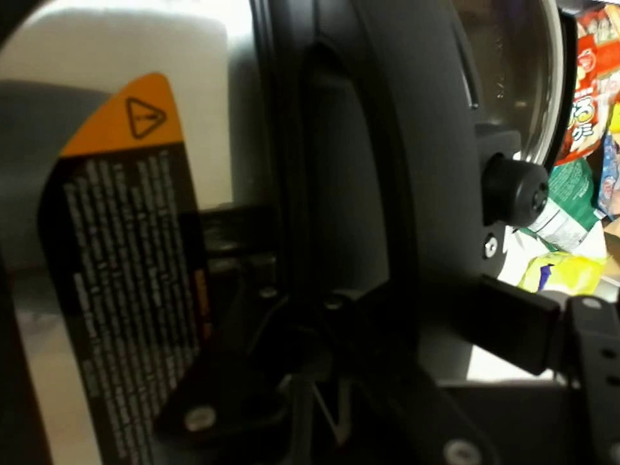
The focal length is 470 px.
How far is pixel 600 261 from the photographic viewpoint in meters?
0.687

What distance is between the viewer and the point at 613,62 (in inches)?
21.58

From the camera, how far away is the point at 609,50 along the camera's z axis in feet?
1.767

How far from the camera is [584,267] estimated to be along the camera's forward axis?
0.678 metres

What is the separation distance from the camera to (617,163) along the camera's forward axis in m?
0.648

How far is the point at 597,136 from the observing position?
576mm

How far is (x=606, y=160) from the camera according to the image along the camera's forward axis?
0.626 metres

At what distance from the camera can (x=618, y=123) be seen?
2.033ft

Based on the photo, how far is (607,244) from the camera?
2.323ft
